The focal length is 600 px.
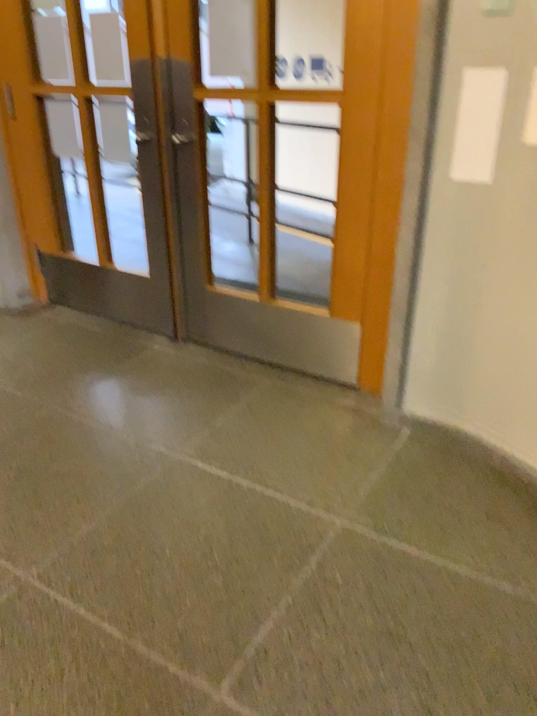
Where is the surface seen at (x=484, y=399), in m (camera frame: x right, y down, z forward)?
(0.79, 0.18, 2.17)

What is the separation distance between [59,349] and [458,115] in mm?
2164

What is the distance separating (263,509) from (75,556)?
60 centimetres

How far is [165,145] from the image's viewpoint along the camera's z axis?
273cm

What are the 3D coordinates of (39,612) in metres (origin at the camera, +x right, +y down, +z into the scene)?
(-0.62, 0.71, 1.61)

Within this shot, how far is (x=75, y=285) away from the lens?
349 cm

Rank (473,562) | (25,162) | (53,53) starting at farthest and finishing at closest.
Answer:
1. (25,162)
2. (53,53)
3. (473,562)

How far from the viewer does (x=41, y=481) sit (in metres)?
2.10

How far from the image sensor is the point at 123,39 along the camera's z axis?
2635 mm

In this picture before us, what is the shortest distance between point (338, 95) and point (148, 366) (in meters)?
1.47

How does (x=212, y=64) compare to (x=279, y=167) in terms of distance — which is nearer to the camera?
(x=212, y=64)

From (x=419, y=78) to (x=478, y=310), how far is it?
2.60 ft

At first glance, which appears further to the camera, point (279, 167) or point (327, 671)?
point (279, 167)

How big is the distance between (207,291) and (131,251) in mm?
1616

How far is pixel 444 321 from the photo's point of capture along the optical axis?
2188mm

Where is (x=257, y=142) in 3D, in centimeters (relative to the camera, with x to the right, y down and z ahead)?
(-4, -86, 248)

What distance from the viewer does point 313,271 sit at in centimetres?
406

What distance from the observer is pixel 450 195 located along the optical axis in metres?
2.00

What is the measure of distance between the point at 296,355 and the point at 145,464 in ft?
3.08

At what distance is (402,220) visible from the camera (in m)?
2.16

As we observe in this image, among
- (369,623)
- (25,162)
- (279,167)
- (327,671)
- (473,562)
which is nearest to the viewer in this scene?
(327,671)

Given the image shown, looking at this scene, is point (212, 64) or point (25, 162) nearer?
point (212, 64)

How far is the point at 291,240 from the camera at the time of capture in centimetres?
418
